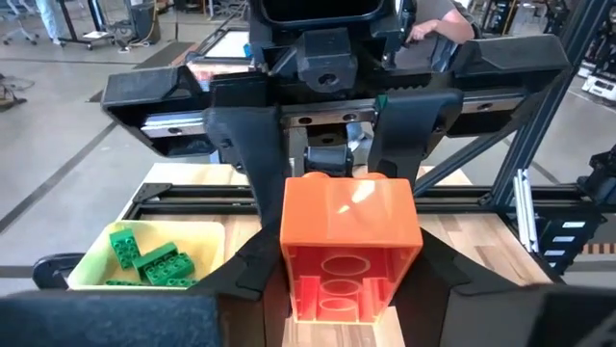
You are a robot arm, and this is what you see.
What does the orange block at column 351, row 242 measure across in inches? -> 1.3 in
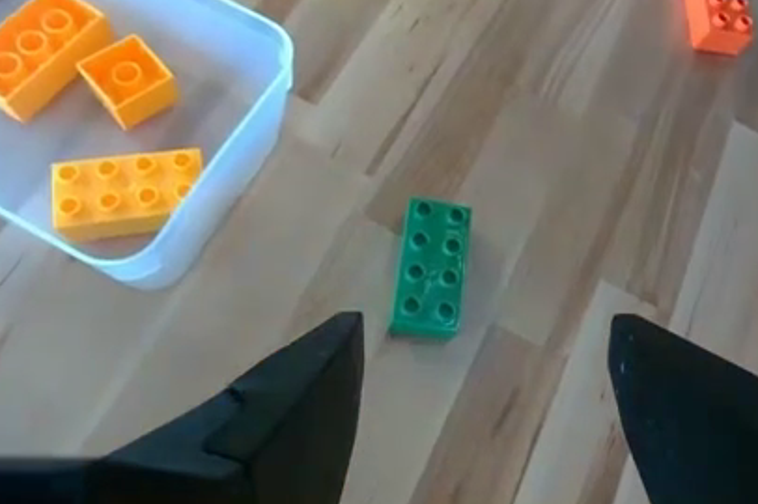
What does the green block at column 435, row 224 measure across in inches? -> 1.2 in
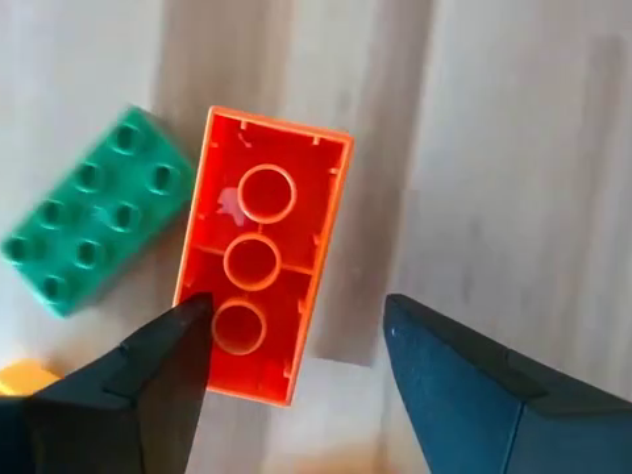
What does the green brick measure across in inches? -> 1.2 in
